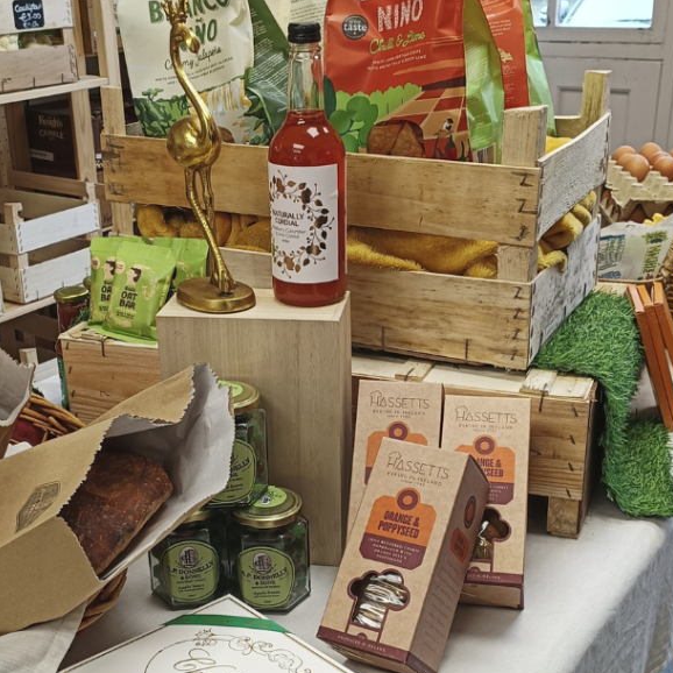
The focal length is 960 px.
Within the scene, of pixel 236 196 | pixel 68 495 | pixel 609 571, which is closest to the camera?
pixel 68 495

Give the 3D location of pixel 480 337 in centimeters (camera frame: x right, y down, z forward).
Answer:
(17, 0, 111)

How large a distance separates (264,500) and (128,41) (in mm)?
601

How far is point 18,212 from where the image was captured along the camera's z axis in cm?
228

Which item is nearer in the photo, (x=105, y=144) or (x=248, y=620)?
(x=248, y=620)

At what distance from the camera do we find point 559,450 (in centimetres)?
103

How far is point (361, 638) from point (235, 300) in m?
0.36

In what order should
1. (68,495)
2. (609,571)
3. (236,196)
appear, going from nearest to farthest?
1. (68,495)
2. (609,571)
3. (236,196)

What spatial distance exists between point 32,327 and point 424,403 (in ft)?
6.04

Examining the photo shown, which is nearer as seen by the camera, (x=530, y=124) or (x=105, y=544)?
(x=105, y=544)

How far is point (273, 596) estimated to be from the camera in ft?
2.97

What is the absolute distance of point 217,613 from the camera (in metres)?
0.79

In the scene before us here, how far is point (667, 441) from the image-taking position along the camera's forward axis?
1194 mm

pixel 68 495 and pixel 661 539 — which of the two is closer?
pixel 68 495

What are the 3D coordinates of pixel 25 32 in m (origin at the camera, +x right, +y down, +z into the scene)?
(-0.73, -0.72, 2.23)

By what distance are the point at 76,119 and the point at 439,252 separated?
1619 millimetres

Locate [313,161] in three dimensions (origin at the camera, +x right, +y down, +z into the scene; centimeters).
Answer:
(-2, -17, 95)

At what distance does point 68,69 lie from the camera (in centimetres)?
236

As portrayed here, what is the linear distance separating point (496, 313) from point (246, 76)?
418 mm

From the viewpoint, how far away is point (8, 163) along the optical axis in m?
2.75

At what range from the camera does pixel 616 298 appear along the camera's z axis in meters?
1.31

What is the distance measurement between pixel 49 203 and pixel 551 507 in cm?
187

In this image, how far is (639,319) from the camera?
121 cm
